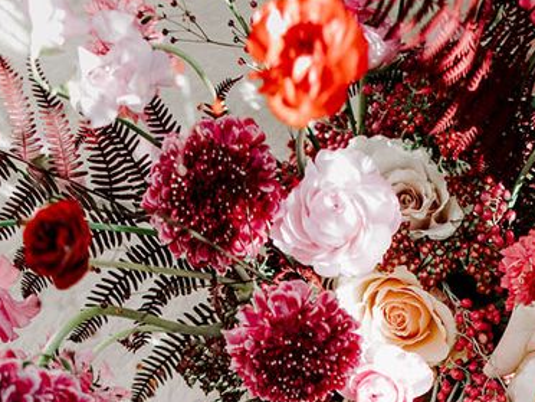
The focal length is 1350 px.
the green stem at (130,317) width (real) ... 0.4 cm
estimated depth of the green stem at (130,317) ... 57.8 cm
